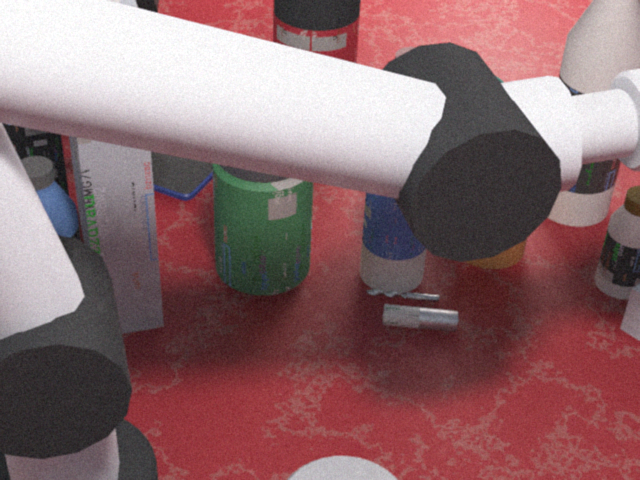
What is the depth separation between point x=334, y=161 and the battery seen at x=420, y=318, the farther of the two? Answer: About 13 inches
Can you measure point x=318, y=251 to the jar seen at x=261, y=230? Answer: About 5 inches
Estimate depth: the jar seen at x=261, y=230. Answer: About 37 inches
